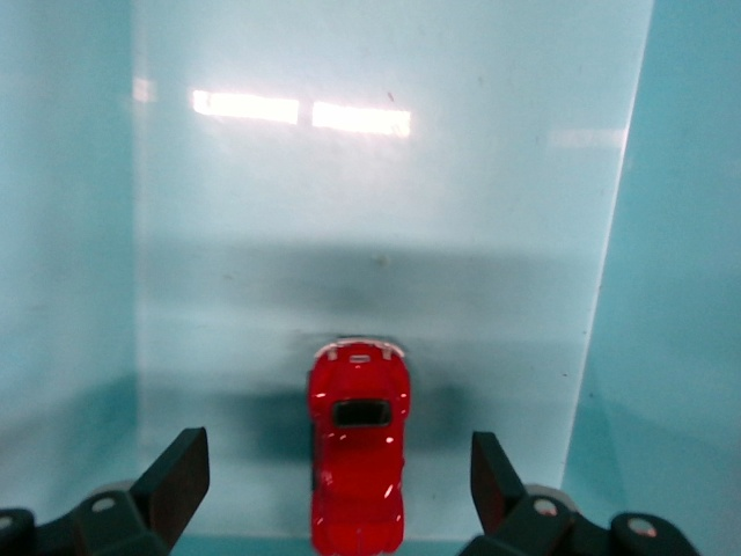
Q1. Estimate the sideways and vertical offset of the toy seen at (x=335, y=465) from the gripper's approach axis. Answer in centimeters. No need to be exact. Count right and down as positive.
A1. [-1, 2]

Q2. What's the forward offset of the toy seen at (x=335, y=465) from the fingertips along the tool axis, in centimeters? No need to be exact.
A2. 2

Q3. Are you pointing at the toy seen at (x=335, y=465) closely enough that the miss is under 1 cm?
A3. No.

